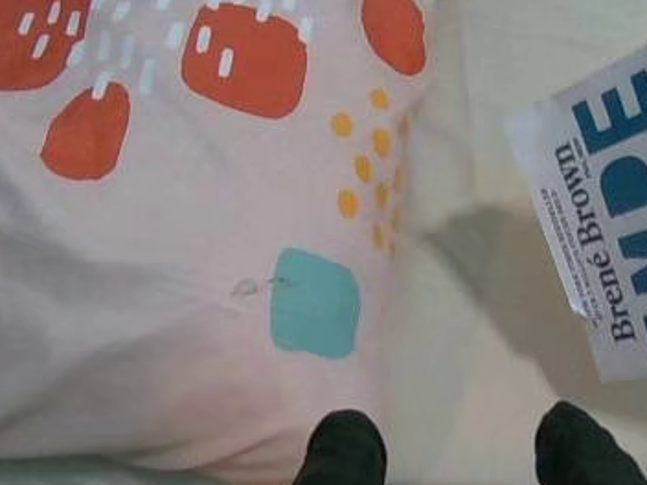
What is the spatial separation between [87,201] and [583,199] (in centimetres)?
22.6

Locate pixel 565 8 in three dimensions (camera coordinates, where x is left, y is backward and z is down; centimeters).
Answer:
(-18.2, -56.7, -17.5)

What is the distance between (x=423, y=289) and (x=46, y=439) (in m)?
0.219

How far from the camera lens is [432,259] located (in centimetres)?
45.7

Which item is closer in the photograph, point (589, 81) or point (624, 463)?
point (624, 463)

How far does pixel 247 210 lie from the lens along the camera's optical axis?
0.361 m

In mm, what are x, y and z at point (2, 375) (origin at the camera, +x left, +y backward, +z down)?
(151, -369, 64)

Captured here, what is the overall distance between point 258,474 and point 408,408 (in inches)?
3.59

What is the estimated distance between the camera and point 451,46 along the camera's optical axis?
0.568 metres

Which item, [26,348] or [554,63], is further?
[554,63]

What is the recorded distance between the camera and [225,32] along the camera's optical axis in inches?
15.99

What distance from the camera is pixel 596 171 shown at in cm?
32.4

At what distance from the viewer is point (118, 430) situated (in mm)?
366

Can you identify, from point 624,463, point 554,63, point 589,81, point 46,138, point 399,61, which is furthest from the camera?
point 554,63

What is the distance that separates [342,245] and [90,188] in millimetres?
119

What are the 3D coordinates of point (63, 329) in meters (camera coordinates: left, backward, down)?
(0.118, -0.355, 0.041)

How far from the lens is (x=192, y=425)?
354mm

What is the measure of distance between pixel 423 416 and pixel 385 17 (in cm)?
22.7

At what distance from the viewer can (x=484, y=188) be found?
1.586ft

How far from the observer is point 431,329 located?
0.429 m

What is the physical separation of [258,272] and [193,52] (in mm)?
125

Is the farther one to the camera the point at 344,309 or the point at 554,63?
the point at 554,63

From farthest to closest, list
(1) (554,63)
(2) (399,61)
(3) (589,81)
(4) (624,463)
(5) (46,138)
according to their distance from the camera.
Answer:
1. (1) (554,63)
2. (2) (399,61)
3. (5) (46,138)
4. (3) (589,81)
5. (4) (624,463)
